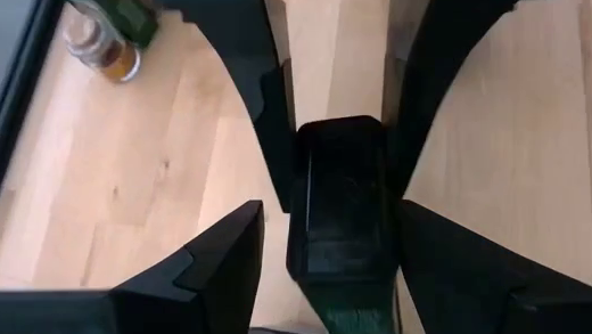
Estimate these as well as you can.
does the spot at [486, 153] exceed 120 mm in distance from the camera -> yes
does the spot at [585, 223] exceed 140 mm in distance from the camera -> yes
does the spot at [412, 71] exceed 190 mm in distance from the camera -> no
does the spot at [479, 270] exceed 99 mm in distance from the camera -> no
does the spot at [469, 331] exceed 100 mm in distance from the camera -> no
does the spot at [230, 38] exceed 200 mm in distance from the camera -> no
